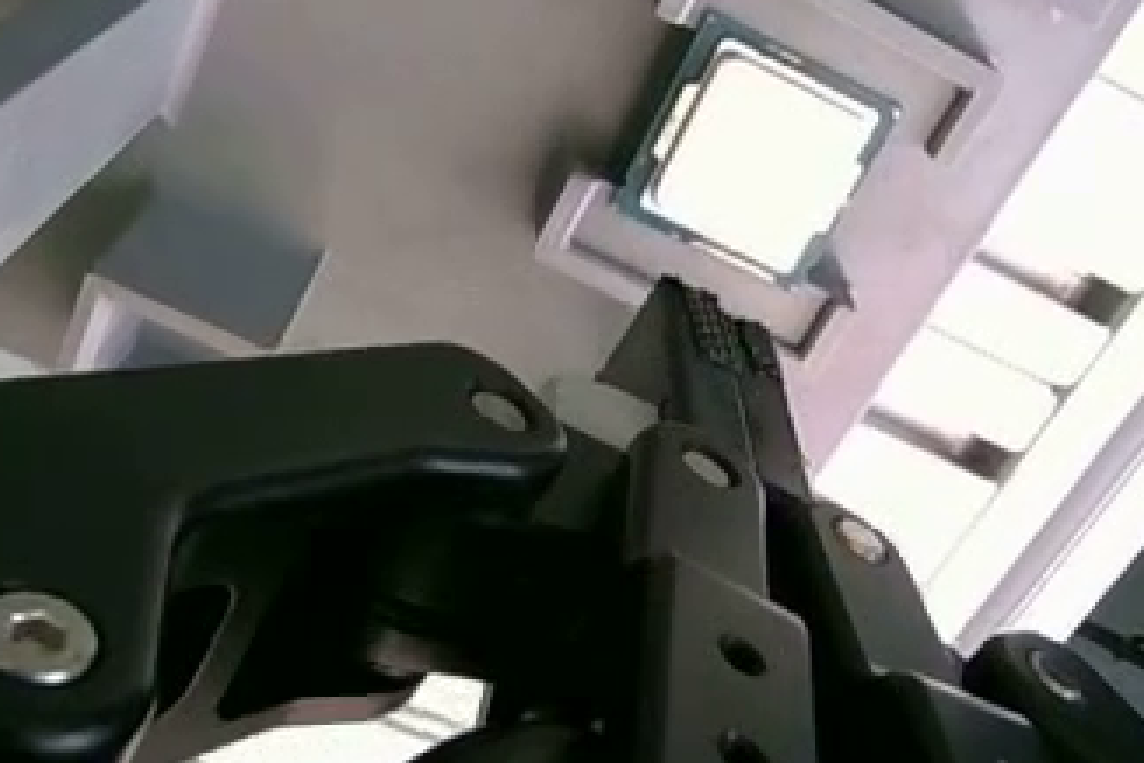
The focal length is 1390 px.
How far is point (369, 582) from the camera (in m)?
0.108
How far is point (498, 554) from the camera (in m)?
0.110
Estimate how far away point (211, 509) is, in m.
0.090
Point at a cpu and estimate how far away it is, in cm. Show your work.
Position in the image: (760, 155)
Edges: (709, 246), (801, 61)
Apparent size = √((801 − 709)² + (246 − 61)²) = 207 px
Actual size ≈ 3.5 cm
Depth = focal length × actual size / apparent size = 1390 × 3.5 / 207 = 23.5 cm
